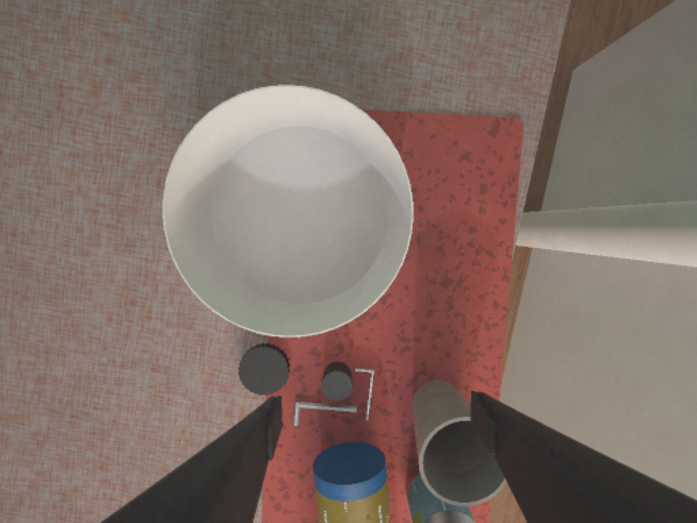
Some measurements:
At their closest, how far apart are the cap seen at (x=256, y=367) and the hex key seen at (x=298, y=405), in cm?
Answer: 2.0 cm.
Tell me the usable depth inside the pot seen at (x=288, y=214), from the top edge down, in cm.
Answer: 7.6 cm.
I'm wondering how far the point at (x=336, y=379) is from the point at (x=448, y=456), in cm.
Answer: 12.1 cm.
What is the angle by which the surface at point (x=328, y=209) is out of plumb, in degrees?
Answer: 90°.
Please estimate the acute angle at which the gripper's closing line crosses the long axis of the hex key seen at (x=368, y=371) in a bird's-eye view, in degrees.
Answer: 82°.
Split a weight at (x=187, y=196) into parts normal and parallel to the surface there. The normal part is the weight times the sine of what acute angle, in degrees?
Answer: 8°.
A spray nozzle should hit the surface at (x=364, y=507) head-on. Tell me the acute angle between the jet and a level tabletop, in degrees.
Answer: 71°.
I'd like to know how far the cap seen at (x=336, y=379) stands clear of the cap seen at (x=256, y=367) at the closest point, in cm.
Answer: 3.3 cm.
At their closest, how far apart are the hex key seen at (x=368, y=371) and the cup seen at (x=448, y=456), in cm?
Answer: 4.1 cm.
